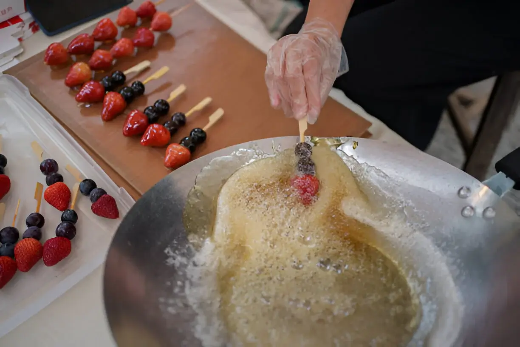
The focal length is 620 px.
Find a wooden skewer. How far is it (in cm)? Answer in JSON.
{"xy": [38, 195], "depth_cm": 83.6}
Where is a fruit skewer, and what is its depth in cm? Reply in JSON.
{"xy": [169, 127], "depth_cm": 92.0}
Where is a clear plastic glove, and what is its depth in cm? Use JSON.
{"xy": [304, 69], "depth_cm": 76.7}
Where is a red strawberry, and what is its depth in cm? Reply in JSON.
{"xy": [27, 253], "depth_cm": 76.2}
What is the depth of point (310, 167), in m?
0.749
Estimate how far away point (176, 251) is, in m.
0.708
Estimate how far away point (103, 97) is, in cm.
96.8
